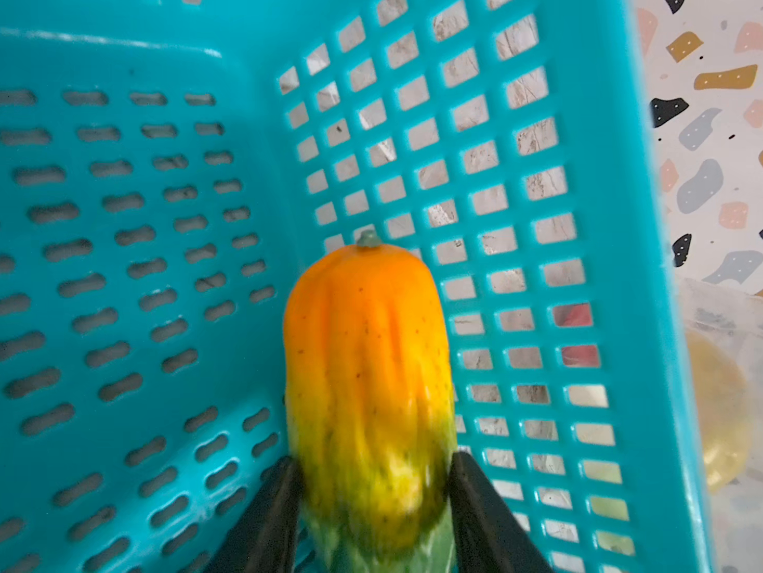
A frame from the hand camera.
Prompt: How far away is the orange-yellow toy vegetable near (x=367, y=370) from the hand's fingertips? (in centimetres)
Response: 3.4 cm

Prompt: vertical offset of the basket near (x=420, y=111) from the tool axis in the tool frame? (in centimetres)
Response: up by 8.2 cm

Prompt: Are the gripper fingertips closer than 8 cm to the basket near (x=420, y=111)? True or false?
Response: false

